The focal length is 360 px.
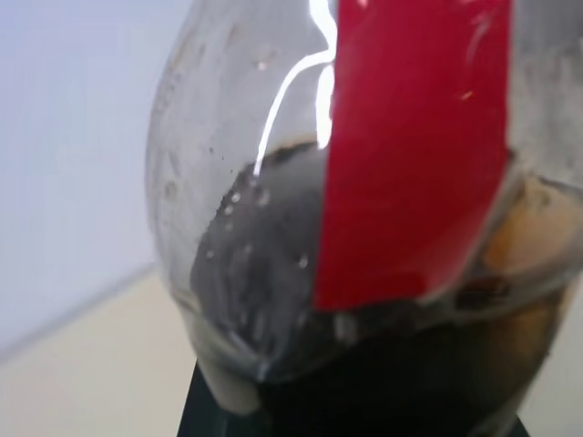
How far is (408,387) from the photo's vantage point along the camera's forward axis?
0.228 feet

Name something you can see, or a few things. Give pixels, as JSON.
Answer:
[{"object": "drink", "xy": [272, 274]}]

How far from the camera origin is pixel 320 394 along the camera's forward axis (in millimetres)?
60

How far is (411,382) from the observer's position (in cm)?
7.1

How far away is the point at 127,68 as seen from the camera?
0.424 meters

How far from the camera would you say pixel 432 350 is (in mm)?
85

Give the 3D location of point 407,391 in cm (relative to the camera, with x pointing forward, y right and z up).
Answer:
(6.9, 2.3, -3.3)

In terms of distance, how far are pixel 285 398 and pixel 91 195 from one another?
0.477 meters

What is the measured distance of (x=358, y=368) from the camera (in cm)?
6.8

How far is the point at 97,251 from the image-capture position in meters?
0.481

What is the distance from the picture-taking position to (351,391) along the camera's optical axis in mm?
64

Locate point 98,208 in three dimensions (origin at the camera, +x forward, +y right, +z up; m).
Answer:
(0.463, -0.248, 0.016)
